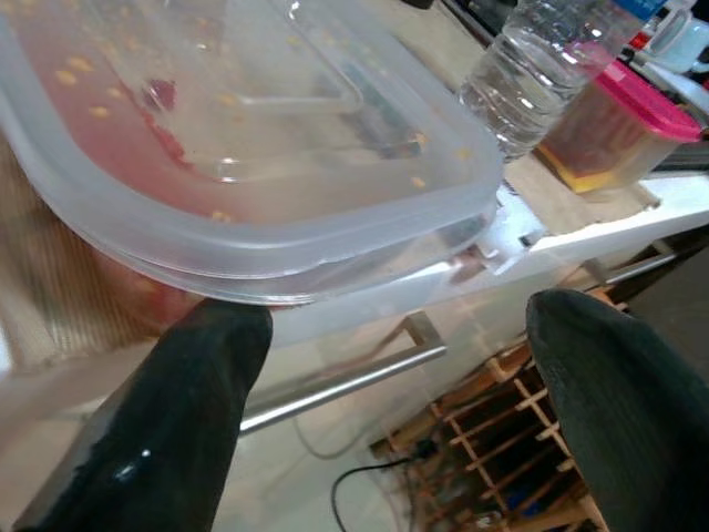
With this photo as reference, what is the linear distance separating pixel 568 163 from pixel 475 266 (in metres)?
0.155

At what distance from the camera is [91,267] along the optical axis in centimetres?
13.0

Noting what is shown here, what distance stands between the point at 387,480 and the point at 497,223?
867 millimetres

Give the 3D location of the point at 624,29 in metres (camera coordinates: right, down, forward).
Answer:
(0.131, -0.118, 0.222)

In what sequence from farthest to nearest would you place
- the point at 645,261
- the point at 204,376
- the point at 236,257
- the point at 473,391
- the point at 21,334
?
the point at 473,391 → the point at 645,261 → the point at 21,334 → the point at 236,257 → the point at 204,376

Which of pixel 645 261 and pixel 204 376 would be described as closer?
pixel 204 376

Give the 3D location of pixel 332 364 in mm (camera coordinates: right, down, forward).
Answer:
(-17, 62, 282)

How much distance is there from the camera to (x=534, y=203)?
0.294m

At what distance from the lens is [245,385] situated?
0.087 meters

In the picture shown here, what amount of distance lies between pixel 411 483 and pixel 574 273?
69.1 centimetres

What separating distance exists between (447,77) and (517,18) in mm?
114

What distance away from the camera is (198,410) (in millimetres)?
65

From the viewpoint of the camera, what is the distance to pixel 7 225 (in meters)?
0.126

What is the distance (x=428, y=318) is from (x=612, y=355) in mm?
258

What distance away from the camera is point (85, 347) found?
0.385ft

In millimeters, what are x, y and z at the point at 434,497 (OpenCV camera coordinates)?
(149, 463, 895)

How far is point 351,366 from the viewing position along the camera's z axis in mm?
293

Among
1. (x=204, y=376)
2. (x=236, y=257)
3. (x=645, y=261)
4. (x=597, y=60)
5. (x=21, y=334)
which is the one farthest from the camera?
(x=645, y=261)

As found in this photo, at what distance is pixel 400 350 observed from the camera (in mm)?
311

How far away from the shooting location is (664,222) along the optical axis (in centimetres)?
38.6

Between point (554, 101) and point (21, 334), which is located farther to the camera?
point (554, 101)

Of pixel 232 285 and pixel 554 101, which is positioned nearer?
pixel 232 285

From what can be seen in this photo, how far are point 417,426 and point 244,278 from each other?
0.840 m
